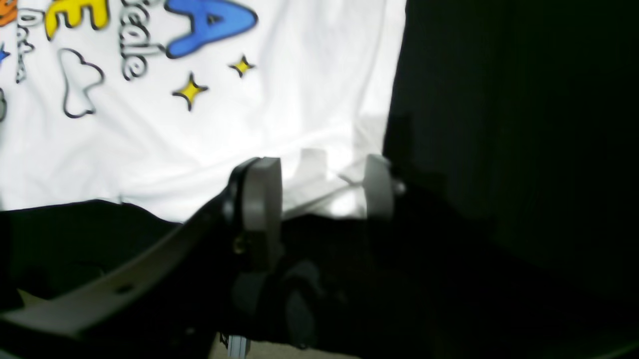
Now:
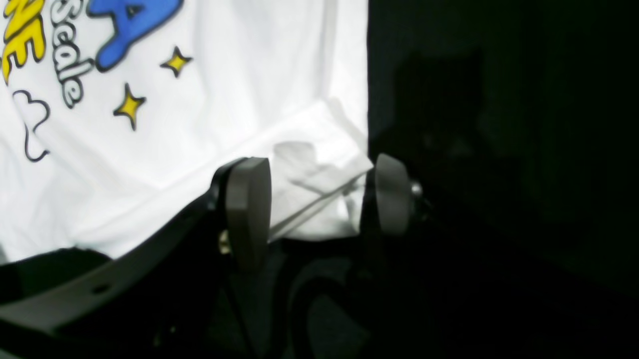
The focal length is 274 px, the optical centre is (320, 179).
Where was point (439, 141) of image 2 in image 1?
[429, 164]
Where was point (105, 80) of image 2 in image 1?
[171, 65]
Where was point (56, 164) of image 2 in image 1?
[101, 124]
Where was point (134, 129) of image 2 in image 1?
[189, 110]
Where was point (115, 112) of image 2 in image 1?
[174, 93]
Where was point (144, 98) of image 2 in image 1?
[206, 88]
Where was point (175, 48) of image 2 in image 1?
[243, 55]
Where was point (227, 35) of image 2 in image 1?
[290, 57]
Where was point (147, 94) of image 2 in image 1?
[210, 85]
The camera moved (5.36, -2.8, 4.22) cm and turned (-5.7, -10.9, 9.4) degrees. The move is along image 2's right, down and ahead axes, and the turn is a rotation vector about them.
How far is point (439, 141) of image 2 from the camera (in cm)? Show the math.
Match in image 1: (429, 164)
Lens distortion: small
Corrected for the turn = (429, 164) rotated by (5.7, 10.9, -9.4) degrees = (490, 109)
Disparity in x = 490 - 439 = 51 px
Pixels from centre = 490 - 320 = 170 px
Depth = (focal length * move right - pixels from centre * move ahead) / disparity = (274 * 5.36 - 170 * 4.22) / 51 = (1468.64 - 717.4) / 51 = 751.24 / 51 = 14.7 cm
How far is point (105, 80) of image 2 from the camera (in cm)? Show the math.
Match in image 1: (171, 65)
Lens distortion: small
Corrected for the turn = (171, 65) rotated by (5.7, 10.9, -9.4) degrees = (211, 64)
Disparity in x = 211 - 105 = 106 px
Pixels from centre = 211 - 320 = -109 px
Depth = (focal length * move right - pixels from centre * move ahead) / disparity = (274 * 5.36 - (-109) * 4.22) / 106 = (1468.64 - (-459.98)) / 106 = 1928.62 / 106 = 18.2 cm
